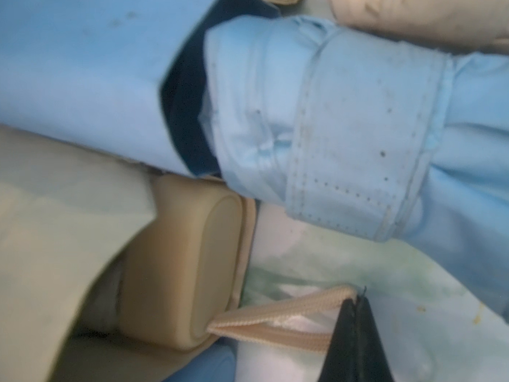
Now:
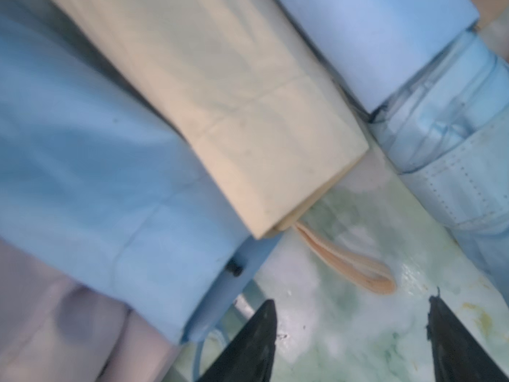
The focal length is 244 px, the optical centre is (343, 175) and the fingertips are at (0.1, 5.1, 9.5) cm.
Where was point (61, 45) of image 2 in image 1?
out of view
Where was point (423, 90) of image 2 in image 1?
[217, 126]
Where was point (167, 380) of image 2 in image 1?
out of view
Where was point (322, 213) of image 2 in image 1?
[263, 296]
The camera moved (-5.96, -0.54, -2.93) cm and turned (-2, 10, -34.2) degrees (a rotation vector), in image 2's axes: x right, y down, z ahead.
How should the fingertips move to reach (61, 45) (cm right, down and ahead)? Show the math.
Match in image 1: out of view, so can't triangulate
Depth by eye ≈ 8.0 cm
Right of the camera ≈ -9.3 cm
Down from the camera ≈ -4.0 cm
From the fingertips = (right, down, depth) − fingertips = (-9.3, -4.0, 8.0) − (0.1, 5.1, 9.5) = (-9.4, -9.1, -1.5) cm
Between the fingers? no
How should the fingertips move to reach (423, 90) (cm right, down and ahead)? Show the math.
Match in image 1: (217, 126)
Lens distortion: small
Without the rotation = (217, 126) rotated by (2, -10, 34.2) degrees = (218, 29)
Shift in x = 218 − 423 = -205 px
Pixels from centre = 218 − 343 = -125 px
Depth = (focal length × move right − pixels from centre × move ahead) / shift = (244 × (-5.96) − (-125) × (-2.93)) / (-205) = (-1454.24 − 366.25) / (-205) = -1820.49 / (-205) = 8.9 cm
Right of the camera ≈ 2.9 cm
Down from the camera ≈ -2.9 cm
From the fingertips = (right, down, depth) − fingertips = (2.9, -2.9, 8.9) − (0.1, 5.1, 9.5) = (2.8, -8.0, -0.6) cm
Between the fingers? no
